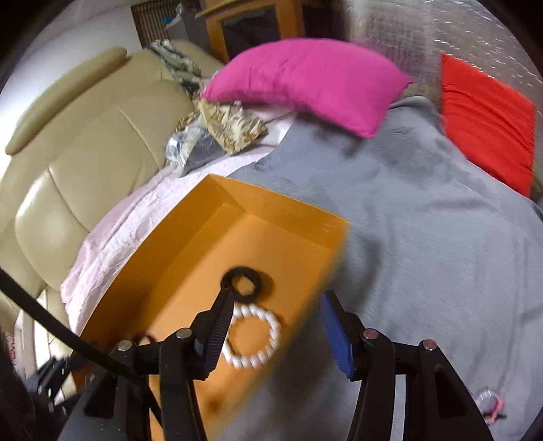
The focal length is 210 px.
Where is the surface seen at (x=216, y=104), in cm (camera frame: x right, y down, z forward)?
(-14.2, -32.1, 41.0)

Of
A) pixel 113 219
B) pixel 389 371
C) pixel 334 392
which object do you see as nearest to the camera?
pixel 389 371

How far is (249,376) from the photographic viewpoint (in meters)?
0.168

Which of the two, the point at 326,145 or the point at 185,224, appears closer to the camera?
the point at 185,224

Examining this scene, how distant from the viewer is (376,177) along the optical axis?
30.6 centimetres

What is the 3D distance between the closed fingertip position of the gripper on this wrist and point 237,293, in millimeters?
99

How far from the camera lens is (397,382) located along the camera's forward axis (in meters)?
0.142

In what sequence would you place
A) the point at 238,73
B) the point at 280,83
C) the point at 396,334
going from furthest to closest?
1. the point at 238,73
2. the point at 280,83
3. the point at 396,334

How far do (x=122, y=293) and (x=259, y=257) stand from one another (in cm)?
18.9

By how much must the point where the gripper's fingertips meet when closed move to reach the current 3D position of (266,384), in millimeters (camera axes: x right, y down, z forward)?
(-10, 103, 34)

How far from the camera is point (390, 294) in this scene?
19.4 cm

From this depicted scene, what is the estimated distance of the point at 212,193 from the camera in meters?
0.282

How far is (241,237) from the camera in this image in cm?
26.5

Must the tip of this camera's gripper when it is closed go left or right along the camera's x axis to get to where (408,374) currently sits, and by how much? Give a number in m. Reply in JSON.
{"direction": "right", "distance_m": 0.055}

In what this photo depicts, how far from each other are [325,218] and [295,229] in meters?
0.056

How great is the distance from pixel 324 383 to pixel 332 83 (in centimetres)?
36.8

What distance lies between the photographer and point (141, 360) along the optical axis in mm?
62

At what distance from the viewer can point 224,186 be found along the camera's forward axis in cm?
26.7

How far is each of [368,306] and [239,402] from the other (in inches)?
5.91

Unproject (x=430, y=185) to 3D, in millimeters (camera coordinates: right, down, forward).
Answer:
(265, -91, 276)

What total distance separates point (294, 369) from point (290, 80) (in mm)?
377

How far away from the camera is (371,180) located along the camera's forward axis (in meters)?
0.302

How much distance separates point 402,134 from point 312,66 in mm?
201

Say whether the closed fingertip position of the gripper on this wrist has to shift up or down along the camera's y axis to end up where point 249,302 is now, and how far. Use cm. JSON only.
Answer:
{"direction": "down", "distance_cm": 2.9}

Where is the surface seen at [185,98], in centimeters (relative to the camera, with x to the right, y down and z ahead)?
(-26.4, -41.3, 46.9)

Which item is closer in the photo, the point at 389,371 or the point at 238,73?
the point at 389,371

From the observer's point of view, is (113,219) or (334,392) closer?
(334,392)
